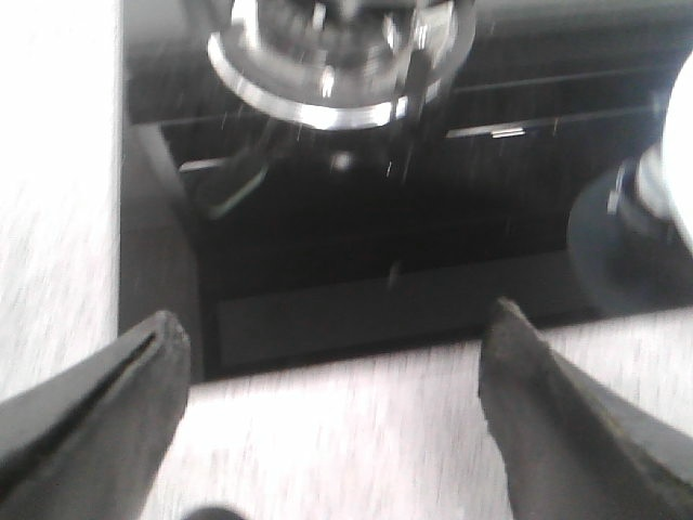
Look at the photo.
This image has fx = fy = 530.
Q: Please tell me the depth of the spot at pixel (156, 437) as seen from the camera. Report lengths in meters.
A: 0.097 meters
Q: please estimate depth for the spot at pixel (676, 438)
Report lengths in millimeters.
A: 70 millimeters
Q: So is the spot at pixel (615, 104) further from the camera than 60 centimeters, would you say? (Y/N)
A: N
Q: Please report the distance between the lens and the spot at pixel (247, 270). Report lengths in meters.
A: 0.288 meters
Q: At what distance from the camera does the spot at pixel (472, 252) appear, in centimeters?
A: 29.8 centimeters
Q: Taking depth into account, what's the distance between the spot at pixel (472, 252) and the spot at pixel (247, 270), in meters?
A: 0.125 meters
